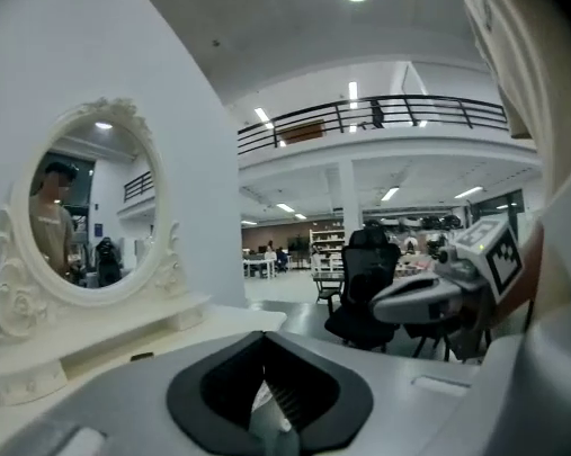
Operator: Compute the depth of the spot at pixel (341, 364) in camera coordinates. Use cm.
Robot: 5.9cm
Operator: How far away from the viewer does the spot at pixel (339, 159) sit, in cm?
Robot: 312.2cm
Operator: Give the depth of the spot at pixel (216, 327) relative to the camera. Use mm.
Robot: 534mm
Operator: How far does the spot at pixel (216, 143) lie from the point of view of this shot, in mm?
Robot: 1053mm
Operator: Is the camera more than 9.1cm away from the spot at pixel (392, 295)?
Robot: Yes
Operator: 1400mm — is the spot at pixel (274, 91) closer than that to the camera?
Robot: No
